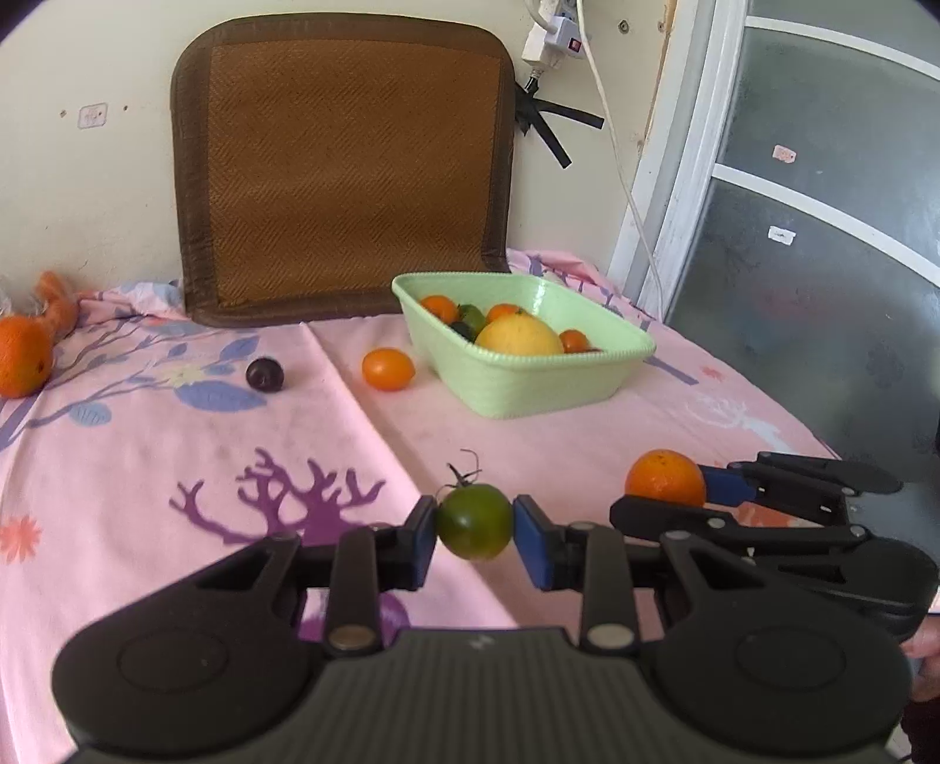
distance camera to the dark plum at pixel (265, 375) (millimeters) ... 260
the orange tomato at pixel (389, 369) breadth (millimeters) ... 37
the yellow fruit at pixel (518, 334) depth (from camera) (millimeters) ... 277
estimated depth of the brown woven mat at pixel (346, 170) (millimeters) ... 401
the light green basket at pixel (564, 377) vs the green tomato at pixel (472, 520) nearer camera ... green tomato
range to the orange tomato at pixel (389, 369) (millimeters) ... 286
